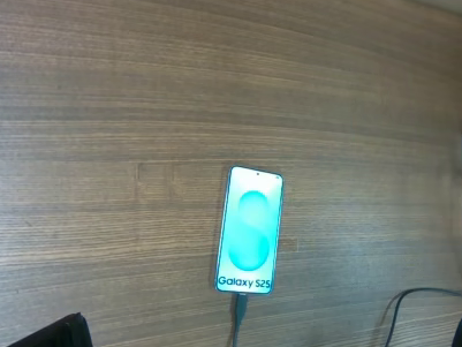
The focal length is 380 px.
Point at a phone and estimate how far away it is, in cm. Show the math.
Location: (251, 211)
Edges: (243, 292), (255, 170)
Size in the image = √((255 - 243)² + (292 - 170)²) = 123 px
Physical size ≈ 14.3 cm
Distance = focal length × physical size / size in the image = 380 × 14.3 / 123 = 44.2 cm
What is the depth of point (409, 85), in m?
0.584
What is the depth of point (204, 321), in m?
0.414
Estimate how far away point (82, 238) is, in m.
0.368
